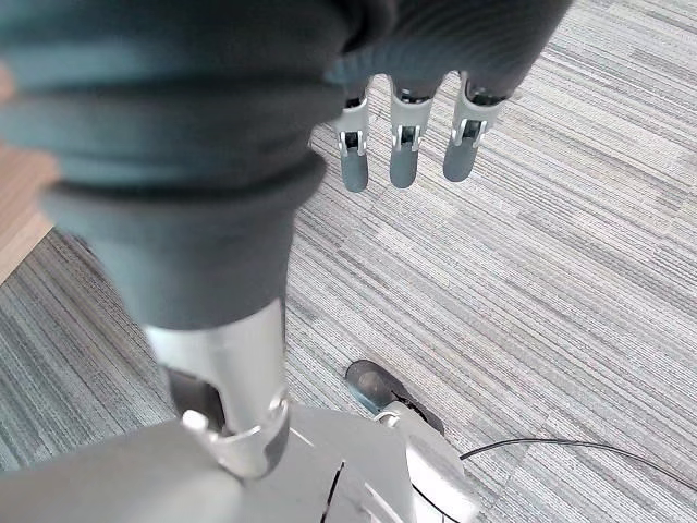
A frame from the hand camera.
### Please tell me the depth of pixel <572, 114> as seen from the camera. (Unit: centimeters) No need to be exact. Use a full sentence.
The camera is separated from pixel <572, 114> by 60 centimeters.

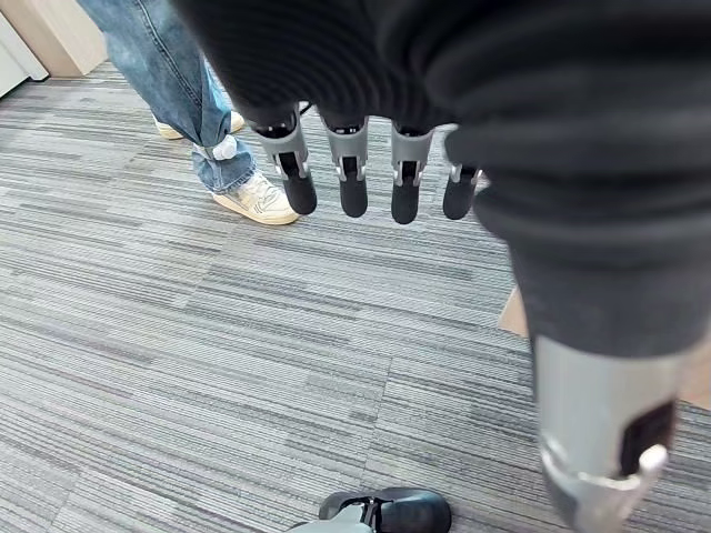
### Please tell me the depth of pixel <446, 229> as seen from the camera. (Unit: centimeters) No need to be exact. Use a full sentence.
The camera is separated from pixel <446, 229> by 75 centimeters.

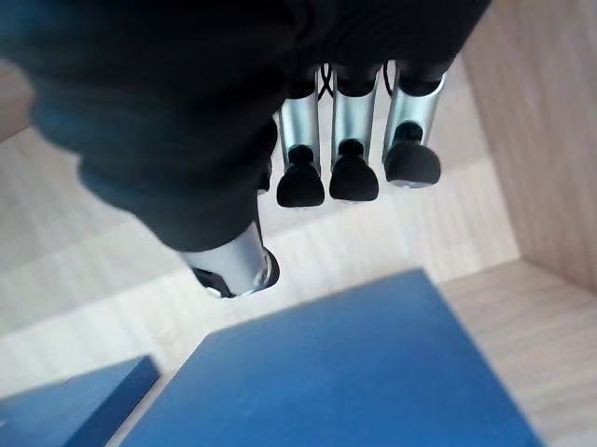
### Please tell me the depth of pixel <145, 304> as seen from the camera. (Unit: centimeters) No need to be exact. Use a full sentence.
The camera is separated from pixel <145, 304> by 51 centimeters.

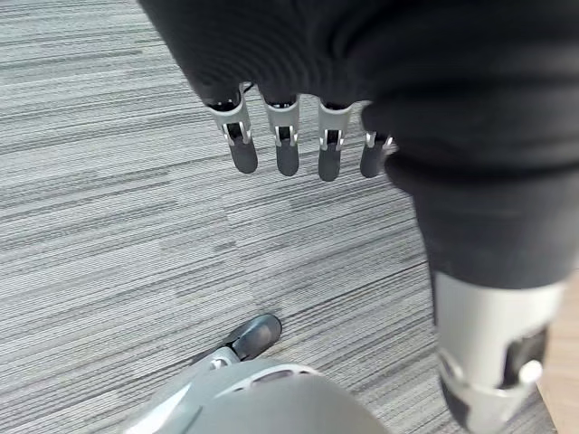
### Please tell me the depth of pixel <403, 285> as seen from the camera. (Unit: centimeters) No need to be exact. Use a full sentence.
The camera is separated from pixel <403, 285> by 62 centimeters.

